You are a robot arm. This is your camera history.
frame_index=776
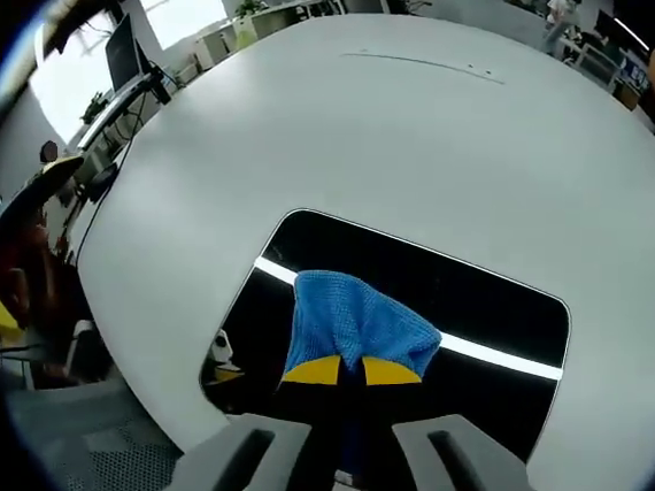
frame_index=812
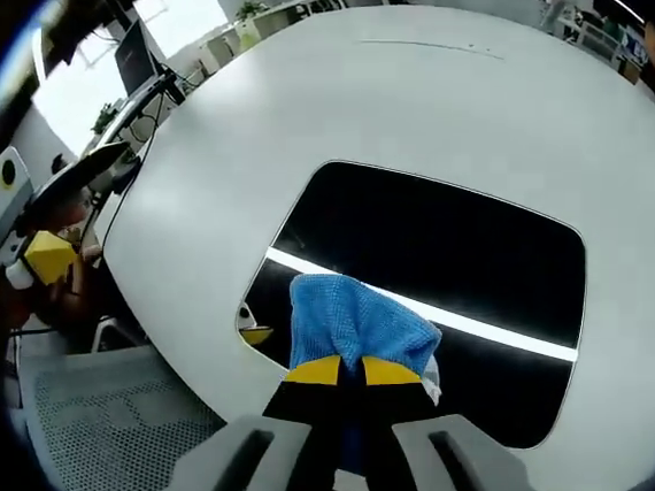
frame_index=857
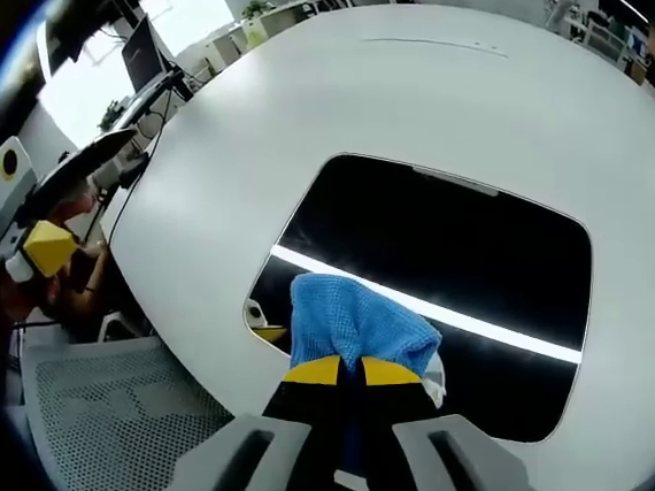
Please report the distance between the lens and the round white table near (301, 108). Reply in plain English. Around 27.4 cm.
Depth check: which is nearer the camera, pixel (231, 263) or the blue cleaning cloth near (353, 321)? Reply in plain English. It looks like the blue cleaning cloth near (353, 321) is nearer.
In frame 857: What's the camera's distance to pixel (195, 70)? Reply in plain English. The camera is 315.9 cm from pixel (195, 70).
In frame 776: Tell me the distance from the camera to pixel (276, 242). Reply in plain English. Close to 17.6 cm.
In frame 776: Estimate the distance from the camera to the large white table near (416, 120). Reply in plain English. Approximately 22.4 cm.
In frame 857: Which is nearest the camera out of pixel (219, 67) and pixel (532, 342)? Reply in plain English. pixel (532, 342)
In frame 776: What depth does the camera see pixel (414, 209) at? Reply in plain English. 17.2 cm from the camera.
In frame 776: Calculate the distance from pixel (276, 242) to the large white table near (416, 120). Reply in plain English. Looks like 19.4 cm.
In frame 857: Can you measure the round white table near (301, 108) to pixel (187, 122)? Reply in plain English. I get 33.7 cm.
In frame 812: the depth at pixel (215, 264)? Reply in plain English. The camera is 19.4 cm from pixel (215, 264).
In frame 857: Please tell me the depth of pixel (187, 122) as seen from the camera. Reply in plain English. The depth is 42.8 cm.
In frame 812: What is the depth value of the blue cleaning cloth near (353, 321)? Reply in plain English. The blue cleaning cloth near (353, 321) sits about 11.9 cm away.
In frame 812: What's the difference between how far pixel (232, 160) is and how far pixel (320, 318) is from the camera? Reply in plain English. My estimate is 13.5 cm.
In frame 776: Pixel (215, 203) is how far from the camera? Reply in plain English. It's about 21.7 cm away.
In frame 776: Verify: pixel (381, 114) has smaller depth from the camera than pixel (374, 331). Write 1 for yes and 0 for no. 0
